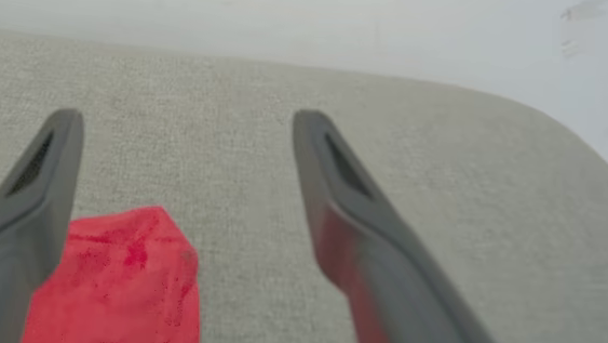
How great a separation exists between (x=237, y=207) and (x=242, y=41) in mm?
337

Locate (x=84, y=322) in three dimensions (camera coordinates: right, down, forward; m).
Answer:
(-0.081, 0.057, 0.196)

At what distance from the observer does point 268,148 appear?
309 millimetres

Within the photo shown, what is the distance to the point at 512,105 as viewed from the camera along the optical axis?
0.449 metres

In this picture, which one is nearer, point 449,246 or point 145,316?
point 145,316

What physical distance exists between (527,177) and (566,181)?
29 millimetres

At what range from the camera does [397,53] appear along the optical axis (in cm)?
60.0

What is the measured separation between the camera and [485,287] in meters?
0.277

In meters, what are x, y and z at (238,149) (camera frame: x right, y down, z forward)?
(-0.037, -0.012, 0.299)

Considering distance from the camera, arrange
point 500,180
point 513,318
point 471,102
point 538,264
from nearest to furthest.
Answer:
point 513,318 → point 538,264 → point 500,180 → point 471,102

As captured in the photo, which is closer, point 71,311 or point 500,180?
point 71,311

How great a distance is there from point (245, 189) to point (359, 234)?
196 mm

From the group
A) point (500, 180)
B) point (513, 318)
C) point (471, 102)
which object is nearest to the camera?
point (513, 318)

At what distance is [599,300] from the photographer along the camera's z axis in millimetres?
296

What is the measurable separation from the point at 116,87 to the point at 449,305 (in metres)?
0.287

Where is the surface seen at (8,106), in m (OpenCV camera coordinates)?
(-0.168, -0.035, 0.275)

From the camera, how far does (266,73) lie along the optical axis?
1.265ft

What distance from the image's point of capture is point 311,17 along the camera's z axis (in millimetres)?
557

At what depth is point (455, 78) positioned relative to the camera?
631mm

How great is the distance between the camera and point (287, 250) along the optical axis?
0.255 metres

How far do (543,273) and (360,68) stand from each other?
351 mm

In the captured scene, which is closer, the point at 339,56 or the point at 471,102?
the point at 471,102

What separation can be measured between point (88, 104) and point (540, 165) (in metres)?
0.289
